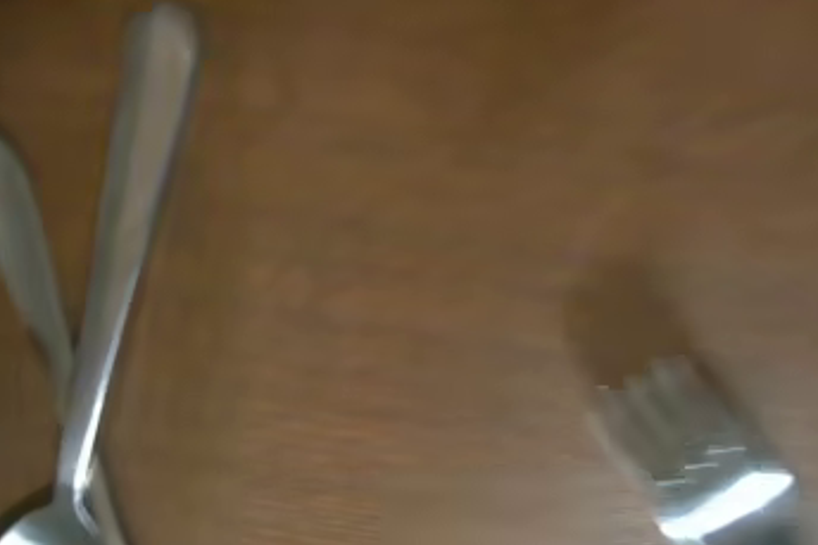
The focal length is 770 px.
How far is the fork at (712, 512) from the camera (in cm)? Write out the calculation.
Physical span ≈ 3.0 cm
Edges: (671, 539), (783, 466)
Span in pixels = sqrt((783 - 671)^2 + (539 - 466)^2) = 134 px
Depth = focal length * physical span / span in pixels = 770 * 3.0 / 134 = 17.2 cm
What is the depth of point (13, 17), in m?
0.176
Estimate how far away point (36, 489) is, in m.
0.210
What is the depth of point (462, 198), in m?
0.169
